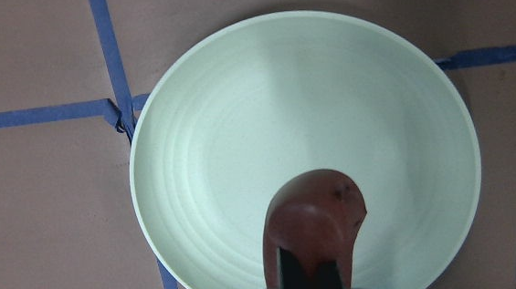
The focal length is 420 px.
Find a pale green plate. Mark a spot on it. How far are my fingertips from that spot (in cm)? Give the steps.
Where the fingertips would meet: at (304, 274), depth: about 16.0 cm
Pale green plate: at (286, 94), depth: about 24.8 cm
Forward = object depth - fingertip depth = 24.8 - 16.0 = 8.8 cm
Right of the fingertips: about -0.4 cm
Down from the fingertips: about -7.4 cm
Straight-line distance = sqrt(forward^2 + right^2 + down^2) = sqrt(8.8^2 + (-0.4)^2 + (-7.4)^2) = 11.5 cm
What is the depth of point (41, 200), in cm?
28.6
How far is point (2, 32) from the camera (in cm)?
25.4
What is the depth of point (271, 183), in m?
0.266
